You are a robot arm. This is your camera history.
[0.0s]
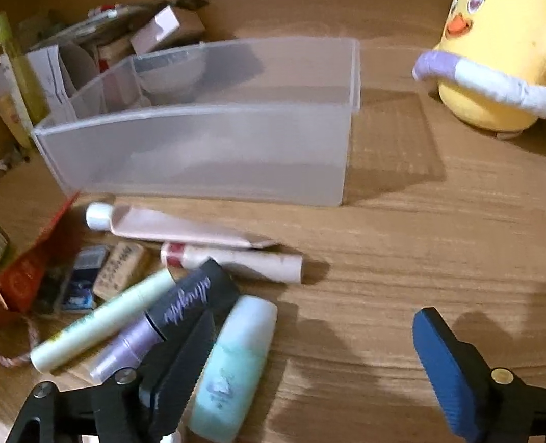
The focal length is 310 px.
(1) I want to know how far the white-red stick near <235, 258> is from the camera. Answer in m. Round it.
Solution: 0.17
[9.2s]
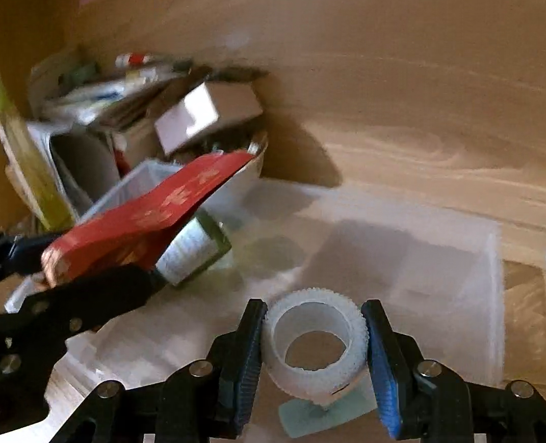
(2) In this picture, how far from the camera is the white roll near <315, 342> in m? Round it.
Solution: 0.19
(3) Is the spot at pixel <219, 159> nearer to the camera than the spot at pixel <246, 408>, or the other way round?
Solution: spot at pixel <246, 408>
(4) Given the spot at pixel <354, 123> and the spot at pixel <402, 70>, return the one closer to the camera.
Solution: spot at pixel <402, 70>
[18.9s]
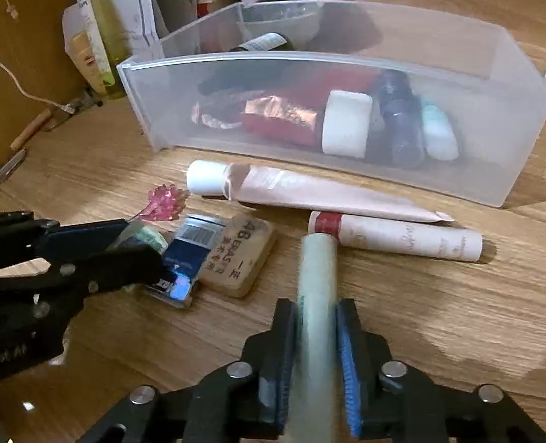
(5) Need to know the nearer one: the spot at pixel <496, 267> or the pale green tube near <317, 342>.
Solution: pale green tube near <317, 342>
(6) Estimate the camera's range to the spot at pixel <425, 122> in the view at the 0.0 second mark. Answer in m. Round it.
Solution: 0.27
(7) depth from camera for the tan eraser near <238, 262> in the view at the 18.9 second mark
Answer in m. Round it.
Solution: 0.14
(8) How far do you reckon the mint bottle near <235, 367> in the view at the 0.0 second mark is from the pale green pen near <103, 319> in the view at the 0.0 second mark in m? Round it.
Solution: 0.08
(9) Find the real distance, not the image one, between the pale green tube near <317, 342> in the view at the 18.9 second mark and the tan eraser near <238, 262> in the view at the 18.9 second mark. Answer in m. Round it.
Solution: 0.05
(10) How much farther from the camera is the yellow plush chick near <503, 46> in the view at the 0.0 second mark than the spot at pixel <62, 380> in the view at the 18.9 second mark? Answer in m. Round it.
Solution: 0.05
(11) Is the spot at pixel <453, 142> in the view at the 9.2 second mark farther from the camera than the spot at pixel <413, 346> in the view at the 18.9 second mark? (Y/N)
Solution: Y.
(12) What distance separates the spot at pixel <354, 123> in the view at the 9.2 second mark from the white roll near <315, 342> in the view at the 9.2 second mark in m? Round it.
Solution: 0.18
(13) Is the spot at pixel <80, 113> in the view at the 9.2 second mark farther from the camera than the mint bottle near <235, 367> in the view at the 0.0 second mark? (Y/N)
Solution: Y.
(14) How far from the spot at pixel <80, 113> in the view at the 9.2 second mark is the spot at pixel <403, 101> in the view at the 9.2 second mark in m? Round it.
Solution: 0.27
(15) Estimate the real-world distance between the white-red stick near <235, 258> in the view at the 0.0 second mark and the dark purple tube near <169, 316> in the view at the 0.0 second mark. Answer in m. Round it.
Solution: 0.05
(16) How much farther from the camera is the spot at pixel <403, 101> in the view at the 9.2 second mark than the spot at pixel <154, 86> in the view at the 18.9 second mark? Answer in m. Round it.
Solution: 0.04
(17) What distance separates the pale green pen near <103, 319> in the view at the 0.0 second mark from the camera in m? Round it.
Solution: 0.15
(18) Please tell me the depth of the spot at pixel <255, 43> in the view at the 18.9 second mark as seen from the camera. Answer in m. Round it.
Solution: 0.25
